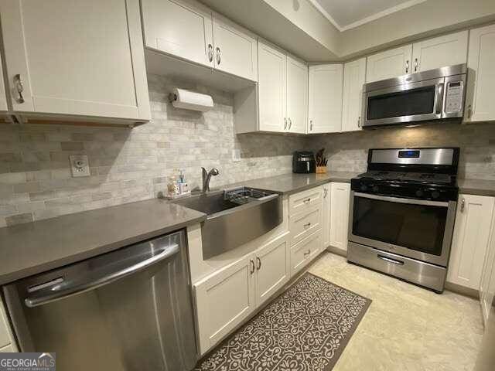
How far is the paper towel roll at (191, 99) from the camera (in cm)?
150.4
